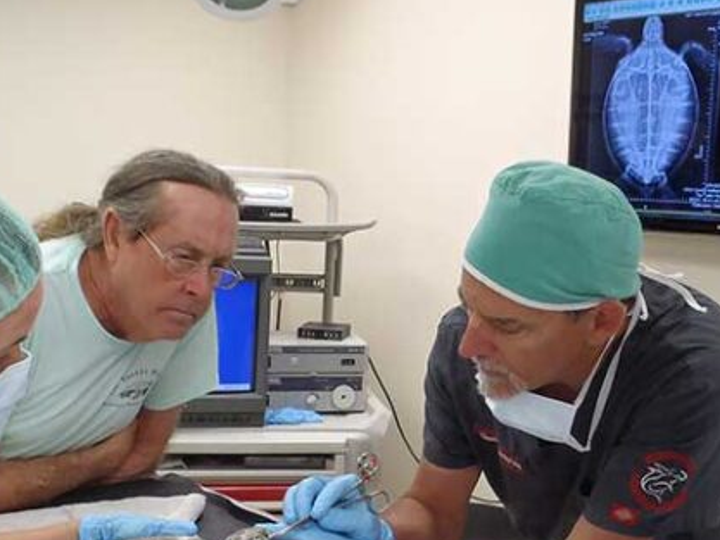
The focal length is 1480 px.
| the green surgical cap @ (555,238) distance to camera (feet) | 5.7 |
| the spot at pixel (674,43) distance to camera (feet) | 8.5 |
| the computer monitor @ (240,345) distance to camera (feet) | 9.3 |
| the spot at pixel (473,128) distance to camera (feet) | 10.7 |
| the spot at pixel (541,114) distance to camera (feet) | 10.0 |
